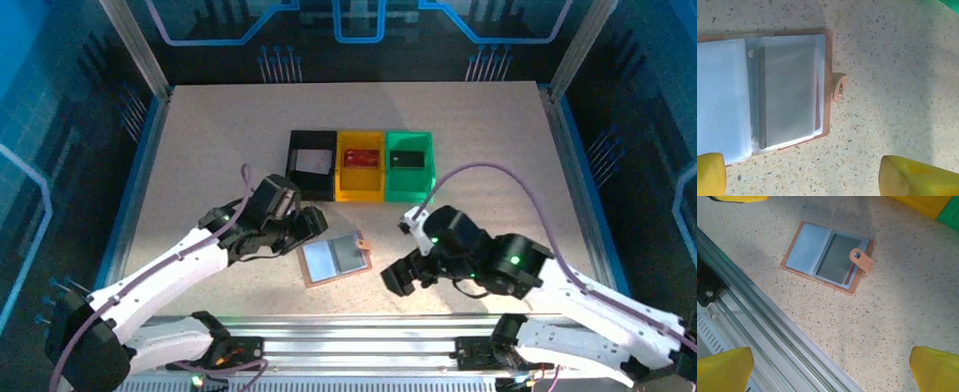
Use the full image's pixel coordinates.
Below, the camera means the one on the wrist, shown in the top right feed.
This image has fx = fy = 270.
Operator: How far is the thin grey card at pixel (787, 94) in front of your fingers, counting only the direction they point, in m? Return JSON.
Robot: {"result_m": 0.13}
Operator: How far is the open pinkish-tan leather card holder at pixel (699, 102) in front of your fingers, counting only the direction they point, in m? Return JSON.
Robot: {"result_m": 0.09}
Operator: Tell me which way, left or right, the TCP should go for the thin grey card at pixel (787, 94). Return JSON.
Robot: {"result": "left"}
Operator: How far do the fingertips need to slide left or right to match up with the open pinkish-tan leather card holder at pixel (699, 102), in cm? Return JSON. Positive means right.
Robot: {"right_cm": -7}
